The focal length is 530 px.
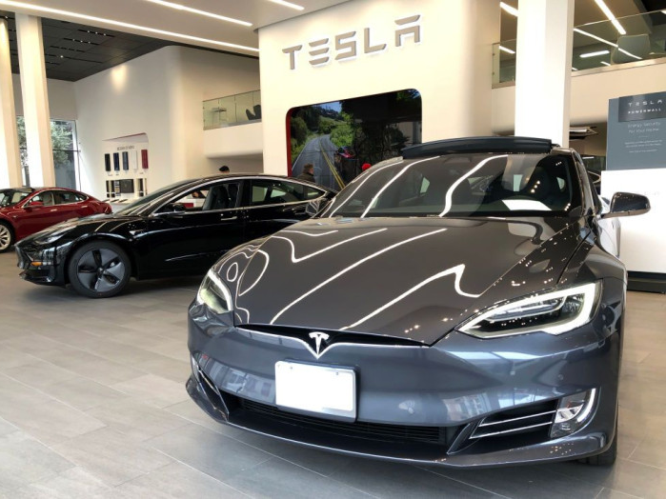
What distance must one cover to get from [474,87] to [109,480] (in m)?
9.43

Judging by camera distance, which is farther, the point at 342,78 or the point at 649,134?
the point at 342,78

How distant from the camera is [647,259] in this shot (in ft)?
16.3

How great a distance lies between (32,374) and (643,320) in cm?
408

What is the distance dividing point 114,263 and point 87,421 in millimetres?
3050

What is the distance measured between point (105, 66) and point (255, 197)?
17.4m

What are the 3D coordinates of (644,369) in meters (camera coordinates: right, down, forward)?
(1.68, 0.64, 2.84)

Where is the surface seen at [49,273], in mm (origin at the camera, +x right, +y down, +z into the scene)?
(-2616, 224, 4917)

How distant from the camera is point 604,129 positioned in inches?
534

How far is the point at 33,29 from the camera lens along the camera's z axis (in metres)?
13.1

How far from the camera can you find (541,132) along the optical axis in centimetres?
606

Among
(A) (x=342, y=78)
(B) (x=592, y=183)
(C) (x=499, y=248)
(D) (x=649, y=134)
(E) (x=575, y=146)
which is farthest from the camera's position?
(E) (x=575, y=146)

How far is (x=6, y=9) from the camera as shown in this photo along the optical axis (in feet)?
39.1

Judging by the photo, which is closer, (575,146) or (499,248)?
(499,248)

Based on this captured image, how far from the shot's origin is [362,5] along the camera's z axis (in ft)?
36.0

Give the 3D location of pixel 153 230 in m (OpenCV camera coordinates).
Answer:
(-1.72, -0.18, 5.11)

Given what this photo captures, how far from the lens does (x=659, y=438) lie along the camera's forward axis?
6.72 feet

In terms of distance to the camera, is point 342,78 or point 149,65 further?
point 149,65

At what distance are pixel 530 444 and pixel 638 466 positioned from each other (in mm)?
709

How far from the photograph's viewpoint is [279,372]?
1543 mm

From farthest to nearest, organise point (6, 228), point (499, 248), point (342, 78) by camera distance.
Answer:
point (342, 78)
point (6, 228)
point (499, 248)

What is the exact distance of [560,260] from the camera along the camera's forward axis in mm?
1650

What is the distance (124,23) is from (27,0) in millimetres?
2075
